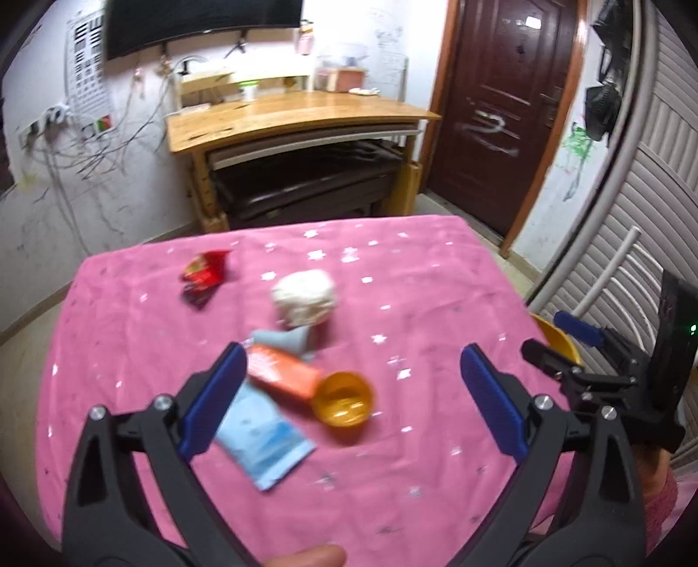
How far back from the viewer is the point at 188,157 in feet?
3.56

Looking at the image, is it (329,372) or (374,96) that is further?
(374,96)

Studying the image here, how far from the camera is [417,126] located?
3.665 ft

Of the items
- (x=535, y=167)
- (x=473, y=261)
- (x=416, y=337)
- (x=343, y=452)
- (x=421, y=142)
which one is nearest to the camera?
(x=343, y=452)

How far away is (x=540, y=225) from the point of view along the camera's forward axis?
131.6 centimetres

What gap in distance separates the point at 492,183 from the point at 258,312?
180.3 cm

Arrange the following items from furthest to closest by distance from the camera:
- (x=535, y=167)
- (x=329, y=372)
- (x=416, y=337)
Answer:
(x=535, y=167), (x=416, y=337), (x=329, y=372)

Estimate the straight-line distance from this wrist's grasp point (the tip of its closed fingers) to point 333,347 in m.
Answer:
0.09

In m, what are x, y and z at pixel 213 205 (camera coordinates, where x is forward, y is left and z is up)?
(0.822, 0.483, 0.244)

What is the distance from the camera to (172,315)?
0.718 ft

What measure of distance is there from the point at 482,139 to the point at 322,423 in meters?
1.88

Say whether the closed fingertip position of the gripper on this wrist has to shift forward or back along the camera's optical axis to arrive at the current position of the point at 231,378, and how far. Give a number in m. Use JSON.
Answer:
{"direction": "back", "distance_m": 0.038}

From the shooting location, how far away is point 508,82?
1132mm

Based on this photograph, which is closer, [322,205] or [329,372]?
[329,372]

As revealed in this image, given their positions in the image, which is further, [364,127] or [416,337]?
[364,127]

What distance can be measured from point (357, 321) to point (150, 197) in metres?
1.46

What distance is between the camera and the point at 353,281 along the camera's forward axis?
0.901ft

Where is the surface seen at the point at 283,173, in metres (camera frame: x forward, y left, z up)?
(1.016, 0.285, 0.414)

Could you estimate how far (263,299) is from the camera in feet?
0.81

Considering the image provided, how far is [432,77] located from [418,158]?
0.66 metres

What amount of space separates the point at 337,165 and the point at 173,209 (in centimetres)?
94.7

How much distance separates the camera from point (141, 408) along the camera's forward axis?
151 millimetres

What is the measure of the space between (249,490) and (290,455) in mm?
42

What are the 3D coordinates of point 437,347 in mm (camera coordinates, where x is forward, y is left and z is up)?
(226, -75, -64)

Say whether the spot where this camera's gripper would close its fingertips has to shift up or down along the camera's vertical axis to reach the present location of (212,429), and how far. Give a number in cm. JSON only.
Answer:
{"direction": "down", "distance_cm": 1.8}

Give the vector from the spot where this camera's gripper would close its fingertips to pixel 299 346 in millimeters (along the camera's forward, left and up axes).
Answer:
(57, 39, -16)

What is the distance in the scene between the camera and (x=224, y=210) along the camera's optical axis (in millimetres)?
909
